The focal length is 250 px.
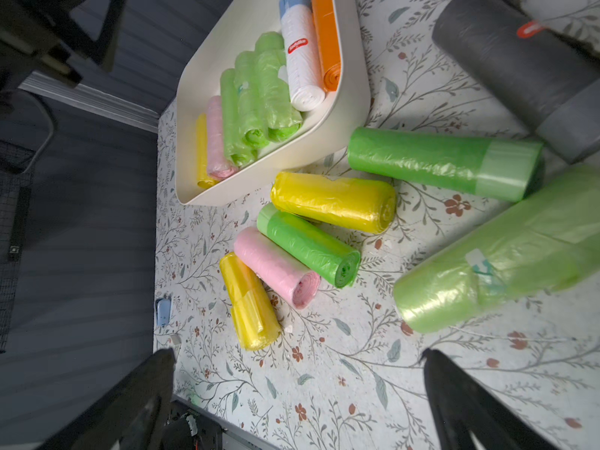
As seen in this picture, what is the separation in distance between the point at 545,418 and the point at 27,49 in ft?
1.376

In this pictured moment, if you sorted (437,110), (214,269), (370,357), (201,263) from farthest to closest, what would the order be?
(201,263) > (214,269) > (370,357) > (437,110)

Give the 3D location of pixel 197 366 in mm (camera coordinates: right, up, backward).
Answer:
(-203, -263, -506)

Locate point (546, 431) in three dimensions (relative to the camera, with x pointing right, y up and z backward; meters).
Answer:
(0.173, -0.134, -0.178)

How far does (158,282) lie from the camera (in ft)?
2.227

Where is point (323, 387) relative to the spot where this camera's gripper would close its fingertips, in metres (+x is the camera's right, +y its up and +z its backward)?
(0.027, -0.132, -0.209)

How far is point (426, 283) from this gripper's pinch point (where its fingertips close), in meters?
0.136

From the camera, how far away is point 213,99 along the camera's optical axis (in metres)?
0.450

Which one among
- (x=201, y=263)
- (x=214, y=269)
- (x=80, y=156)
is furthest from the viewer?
(x=80, y=156)

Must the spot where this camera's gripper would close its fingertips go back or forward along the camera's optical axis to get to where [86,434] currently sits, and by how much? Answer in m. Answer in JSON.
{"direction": "back", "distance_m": 0.035}

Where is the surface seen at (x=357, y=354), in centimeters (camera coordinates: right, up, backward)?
(6.3, -13.2, -27.8)

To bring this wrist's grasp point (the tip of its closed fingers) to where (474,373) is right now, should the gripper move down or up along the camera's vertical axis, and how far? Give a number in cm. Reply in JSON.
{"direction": "down", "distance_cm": 6.4}

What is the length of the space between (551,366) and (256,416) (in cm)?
35.8

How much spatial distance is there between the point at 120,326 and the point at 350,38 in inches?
31.92

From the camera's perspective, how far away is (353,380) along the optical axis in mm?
279

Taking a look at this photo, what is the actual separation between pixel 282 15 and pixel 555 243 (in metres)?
0.382

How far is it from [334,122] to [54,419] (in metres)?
0.832

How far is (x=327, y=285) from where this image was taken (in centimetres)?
31.2

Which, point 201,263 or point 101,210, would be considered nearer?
point 201,263

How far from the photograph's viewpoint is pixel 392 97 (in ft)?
0.900

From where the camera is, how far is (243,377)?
0.409 m

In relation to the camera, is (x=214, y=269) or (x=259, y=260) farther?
(x=214, y=269)

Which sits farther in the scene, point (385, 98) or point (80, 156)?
point (80, 156)

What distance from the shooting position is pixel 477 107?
0.722 feet

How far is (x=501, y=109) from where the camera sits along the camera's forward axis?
20.9cm

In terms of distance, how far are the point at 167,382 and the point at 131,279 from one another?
76.7cm

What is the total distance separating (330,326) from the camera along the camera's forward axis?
0.304 meters
